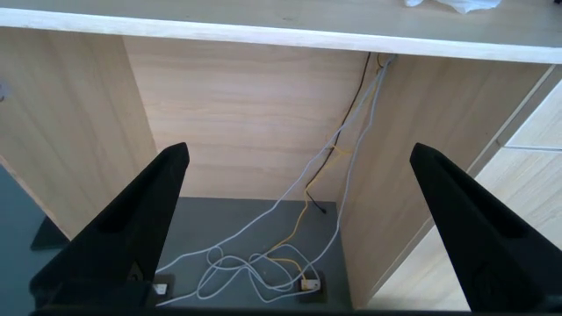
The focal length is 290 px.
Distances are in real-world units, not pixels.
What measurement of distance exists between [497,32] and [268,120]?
791mm

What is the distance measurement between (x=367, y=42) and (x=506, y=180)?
42.4 centimetres

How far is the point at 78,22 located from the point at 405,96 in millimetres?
716

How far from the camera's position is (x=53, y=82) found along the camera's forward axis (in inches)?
22.99

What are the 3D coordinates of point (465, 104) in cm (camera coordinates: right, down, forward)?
(34.7, -12.1, 54.6)

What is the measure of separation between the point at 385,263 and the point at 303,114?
547 millimetres

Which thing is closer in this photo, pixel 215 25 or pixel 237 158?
pixel 215 25

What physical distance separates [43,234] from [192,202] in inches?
23.06

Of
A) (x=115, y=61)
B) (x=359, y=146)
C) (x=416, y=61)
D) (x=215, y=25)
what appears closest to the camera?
(x=215, y=25)

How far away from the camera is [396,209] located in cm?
79.3

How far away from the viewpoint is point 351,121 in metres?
1.039

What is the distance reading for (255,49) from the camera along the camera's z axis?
33.71 inches

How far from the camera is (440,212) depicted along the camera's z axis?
10.3 centimetres

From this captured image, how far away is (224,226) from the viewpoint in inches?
50.47

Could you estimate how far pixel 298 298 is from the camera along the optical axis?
1115 mm

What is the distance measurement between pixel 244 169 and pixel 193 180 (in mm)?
239

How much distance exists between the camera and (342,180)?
127.4cm

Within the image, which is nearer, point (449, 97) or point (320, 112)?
point (449, 97)

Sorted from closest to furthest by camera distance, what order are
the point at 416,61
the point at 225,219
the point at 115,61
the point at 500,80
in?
the point at 500,80 < the point at 416,61 < the point at 115,61 < the point at 225,219

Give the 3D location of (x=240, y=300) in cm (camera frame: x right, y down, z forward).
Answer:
(-15.7, 50.2, 110.2)

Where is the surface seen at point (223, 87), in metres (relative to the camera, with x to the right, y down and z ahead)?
(-0.189, -0.261, 0.944)

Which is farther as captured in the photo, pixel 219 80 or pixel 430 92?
pixel 219 80

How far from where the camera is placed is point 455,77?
577 millimetres
